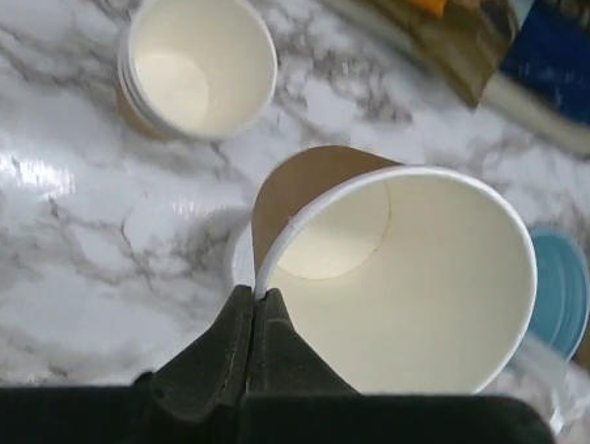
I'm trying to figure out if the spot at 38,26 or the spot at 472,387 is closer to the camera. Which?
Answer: The spot at 472,387
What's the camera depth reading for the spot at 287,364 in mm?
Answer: 87 millimetres
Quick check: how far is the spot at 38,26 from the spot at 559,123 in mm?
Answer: 521 millimetres
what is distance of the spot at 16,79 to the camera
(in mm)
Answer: 347 millimetres
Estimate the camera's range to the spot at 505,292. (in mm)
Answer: 169 millimetres
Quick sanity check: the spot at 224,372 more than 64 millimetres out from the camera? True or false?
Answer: True
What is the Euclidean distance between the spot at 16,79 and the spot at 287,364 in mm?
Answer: 345 millimetres
